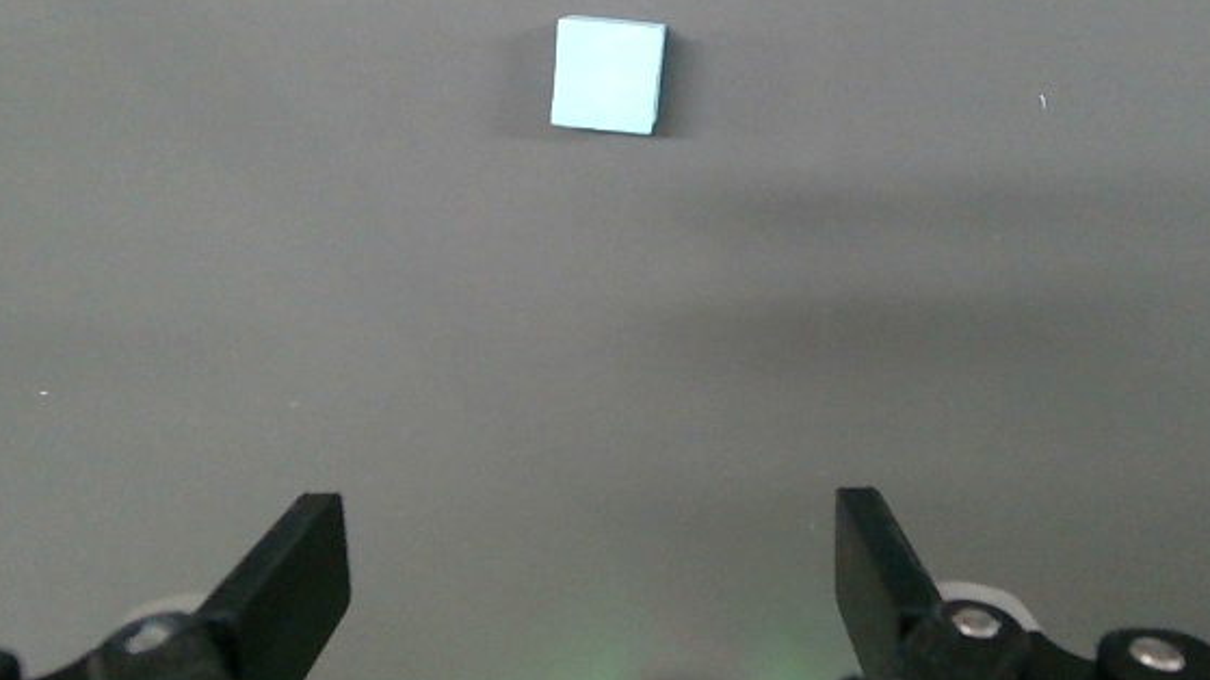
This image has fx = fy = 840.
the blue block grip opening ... 6 cm
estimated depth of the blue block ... 46 cm
